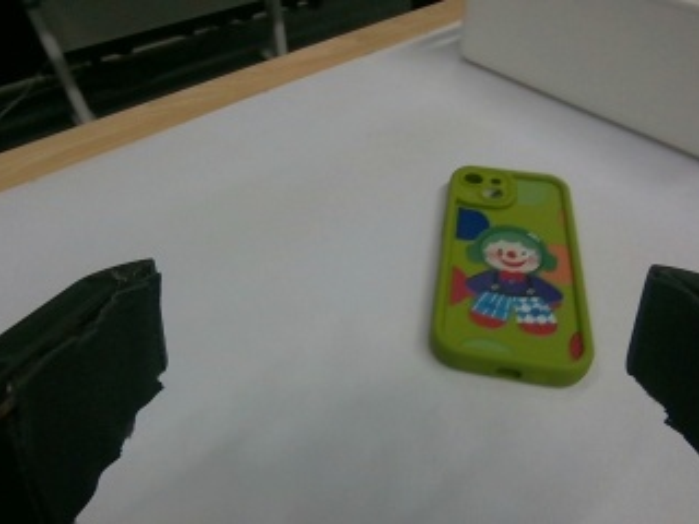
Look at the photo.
Give me the width of the lime-green phone case, please. I need it in inches. Answer: 2.9 inches
closest to cam between the lime-green phone case and the white rectangular bin? Answer: the lime-green phone case
What distance separates the lime-green phone case @ 510,319 from the white rectangular bin @ 691,70? I need it in inches. Answer: 8.7 inches
